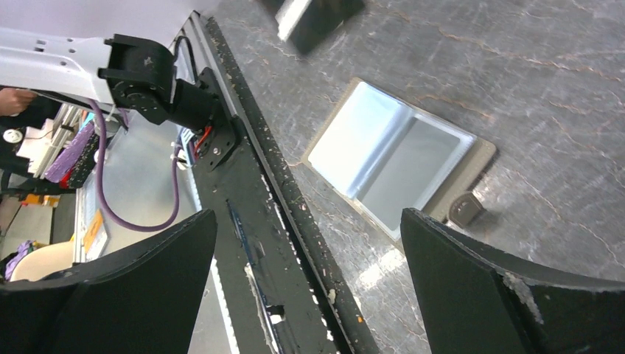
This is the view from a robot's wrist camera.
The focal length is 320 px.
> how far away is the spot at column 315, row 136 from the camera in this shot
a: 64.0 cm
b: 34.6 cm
b
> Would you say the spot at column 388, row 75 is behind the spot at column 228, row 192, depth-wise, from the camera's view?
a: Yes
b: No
b
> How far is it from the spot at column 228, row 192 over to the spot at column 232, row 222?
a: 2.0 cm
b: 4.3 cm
b
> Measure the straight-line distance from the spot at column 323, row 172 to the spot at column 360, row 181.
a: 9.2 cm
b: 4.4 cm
b
